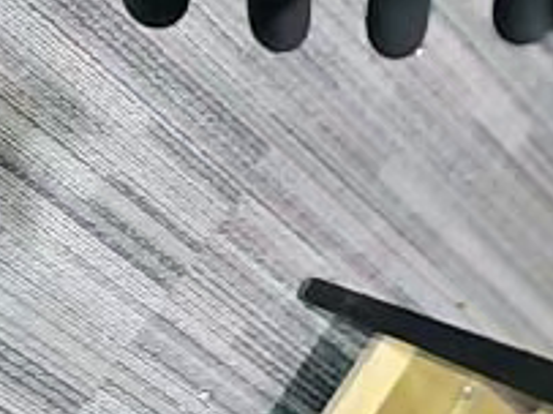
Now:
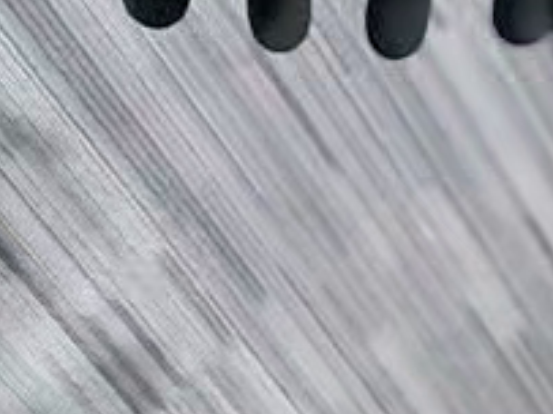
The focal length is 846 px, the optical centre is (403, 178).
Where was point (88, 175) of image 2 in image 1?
[51, 58]
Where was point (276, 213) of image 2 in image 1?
[253, 64]
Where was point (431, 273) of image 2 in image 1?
[424, 98]
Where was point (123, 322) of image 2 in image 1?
[128, 199]
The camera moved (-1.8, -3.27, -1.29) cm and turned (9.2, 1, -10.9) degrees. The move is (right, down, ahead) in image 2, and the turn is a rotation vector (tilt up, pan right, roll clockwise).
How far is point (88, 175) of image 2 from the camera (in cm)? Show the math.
Same point in image 1: (51, 58)
Lens distortion: small
Without the rotation = (51, 58) rotated by (-9.2, -1, 10.9) degrees = (55, 128)
Parallax in y = 128 - 175 = -47 px
Pixels from centre = 128 - 178 = -50 px
Depth = (focal length · move down - pixels from centre · move ahead) / parallax = (846 · (-3.27) - (-50) · (-1.29)) / (-47) = (-2766.42 - 64.5) / (-47) = -2830.92 / (-47) = 60.2 cm
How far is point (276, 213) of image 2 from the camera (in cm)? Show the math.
Same point in image 1: (253, 64)
Lens distortion: small
Without the rotation = (253, 64) rotated by (-9.2, -1, 10.9) degrees = (251, 172)
Parallax in y = 172 - 213 = -41 px
Pixels from centre = 172 - 178 = -6 px
Depth = (focal length · move down - pixels from centre · move ahead) / parallax = (846 · (-3.27) - (-6) · (-1.29)) / (-41) = (-2766.42 - 7.74) / (-41) = -2774.16 / (-41) = 67.7 cm
